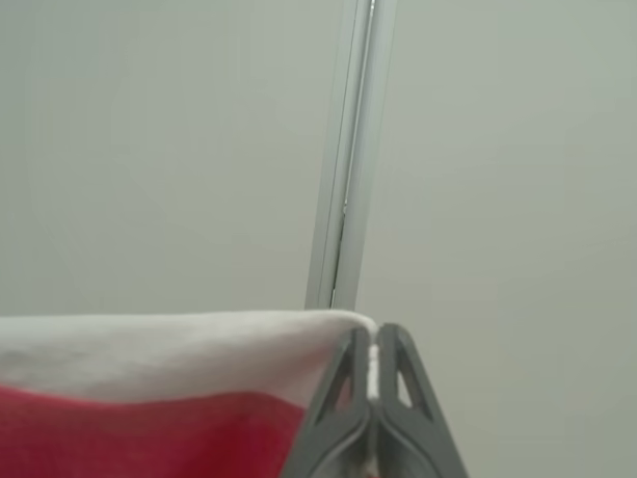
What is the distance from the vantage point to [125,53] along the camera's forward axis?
806 mm

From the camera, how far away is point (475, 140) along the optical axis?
679mm

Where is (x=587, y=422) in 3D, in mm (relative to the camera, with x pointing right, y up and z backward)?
(348, -236, -614)

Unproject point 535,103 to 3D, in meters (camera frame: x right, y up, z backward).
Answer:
(0.281, 0.176, -0.663)

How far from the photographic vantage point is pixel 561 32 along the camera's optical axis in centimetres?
66.2

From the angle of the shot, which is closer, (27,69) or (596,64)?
(596,64)

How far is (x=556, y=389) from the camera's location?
628mm

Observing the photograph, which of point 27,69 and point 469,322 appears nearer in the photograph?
point 469,322

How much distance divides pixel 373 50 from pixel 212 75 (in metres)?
0.232

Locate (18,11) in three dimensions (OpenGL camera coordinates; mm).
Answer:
(-454, 343, -851)

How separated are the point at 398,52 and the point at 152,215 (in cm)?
41.7

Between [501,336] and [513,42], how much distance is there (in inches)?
15.14

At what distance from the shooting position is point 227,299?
744 millimetres

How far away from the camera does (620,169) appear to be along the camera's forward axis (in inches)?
24.85

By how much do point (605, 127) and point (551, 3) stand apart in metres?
0.175

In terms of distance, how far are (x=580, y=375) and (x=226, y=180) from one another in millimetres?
551

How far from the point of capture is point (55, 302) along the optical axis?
80.3 centimetres

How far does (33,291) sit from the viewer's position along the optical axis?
2.669ft

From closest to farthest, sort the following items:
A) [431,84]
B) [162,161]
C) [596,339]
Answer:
[596,339] < [431,84] < [162,161]

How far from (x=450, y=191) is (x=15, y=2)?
722 mm

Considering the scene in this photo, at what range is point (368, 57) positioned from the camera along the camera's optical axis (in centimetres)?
72.0

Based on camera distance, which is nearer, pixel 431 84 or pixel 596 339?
pixel 596 339

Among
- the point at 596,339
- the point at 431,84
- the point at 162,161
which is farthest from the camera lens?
the point at 162,161
